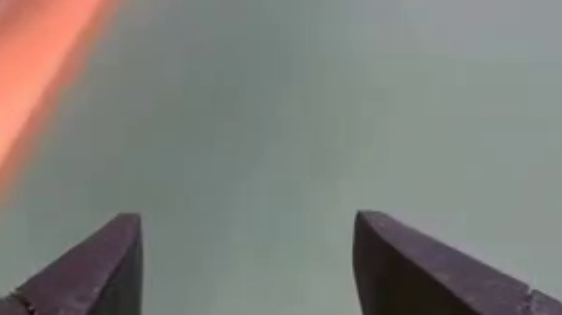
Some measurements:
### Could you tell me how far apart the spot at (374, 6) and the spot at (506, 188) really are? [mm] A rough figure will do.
162

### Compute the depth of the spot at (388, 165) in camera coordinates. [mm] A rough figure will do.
365

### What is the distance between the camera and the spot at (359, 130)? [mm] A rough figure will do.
384

